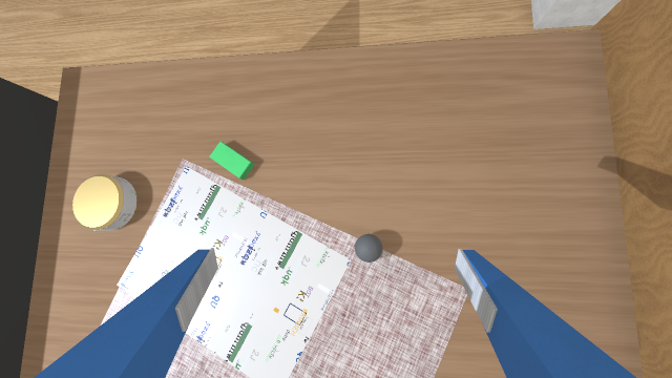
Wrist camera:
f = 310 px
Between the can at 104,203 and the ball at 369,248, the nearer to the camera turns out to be the ball.
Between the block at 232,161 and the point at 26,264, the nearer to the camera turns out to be the block at 232,161.
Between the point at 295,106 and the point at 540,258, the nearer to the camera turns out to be the point at 540,258.
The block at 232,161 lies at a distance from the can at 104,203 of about 20.0 centimeters.
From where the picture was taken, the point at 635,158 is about 38.2 centimeters away.
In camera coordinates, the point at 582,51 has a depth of 43.9 centimeters.
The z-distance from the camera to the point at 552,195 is 41.8 centimeters.
